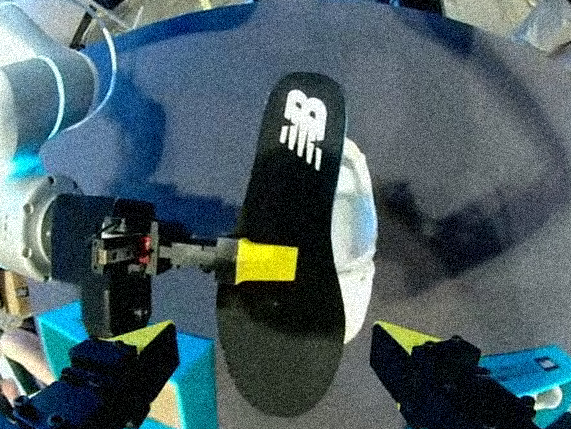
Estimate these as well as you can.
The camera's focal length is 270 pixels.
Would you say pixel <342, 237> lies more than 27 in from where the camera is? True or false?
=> false
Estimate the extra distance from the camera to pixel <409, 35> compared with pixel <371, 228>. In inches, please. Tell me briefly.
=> About 3.2 in.
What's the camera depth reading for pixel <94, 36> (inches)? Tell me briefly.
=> It's roughly 53.2 in from the lens.
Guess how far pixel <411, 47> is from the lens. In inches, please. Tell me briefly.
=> I'd estimate 14.7 in.
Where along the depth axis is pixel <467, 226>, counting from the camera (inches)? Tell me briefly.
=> I'd estimate 14.7 in.
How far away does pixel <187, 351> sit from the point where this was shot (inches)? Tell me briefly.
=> Its depth is about 15.5 in.
